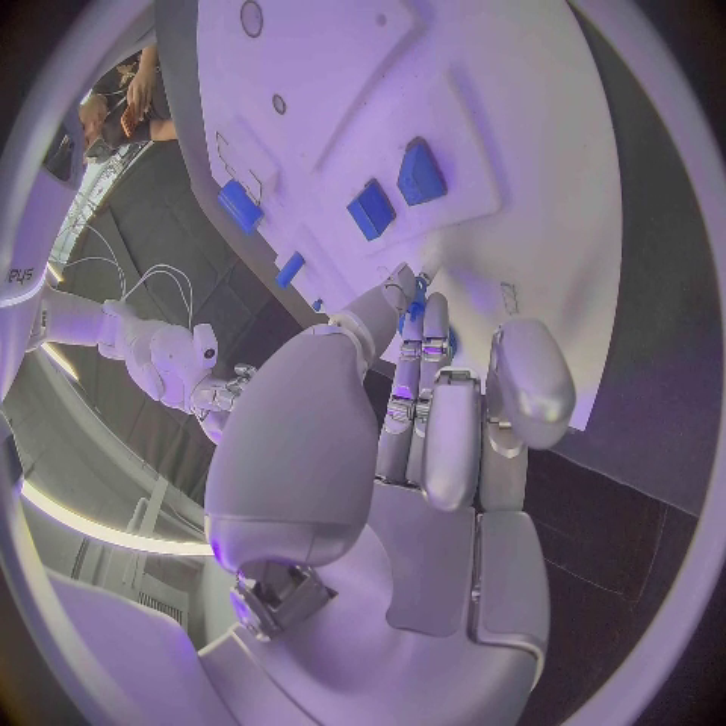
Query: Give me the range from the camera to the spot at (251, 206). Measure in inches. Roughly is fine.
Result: Its depth is about 8 inches.
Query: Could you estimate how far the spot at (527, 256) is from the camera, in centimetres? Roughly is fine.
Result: It's roughly 8 centimetres from the lens.
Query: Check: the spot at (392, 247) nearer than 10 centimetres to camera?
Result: no
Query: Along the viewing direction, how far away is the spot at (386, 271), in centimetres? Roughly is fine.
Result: I'd say 17 centimetres.
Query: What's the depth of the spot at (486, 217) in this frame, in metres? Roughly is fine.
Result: 0.08 metres or so.
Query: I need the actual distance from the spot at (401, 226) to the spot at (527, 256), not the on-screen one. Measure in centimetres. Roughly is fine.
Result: They're about 7 centimetres apart.
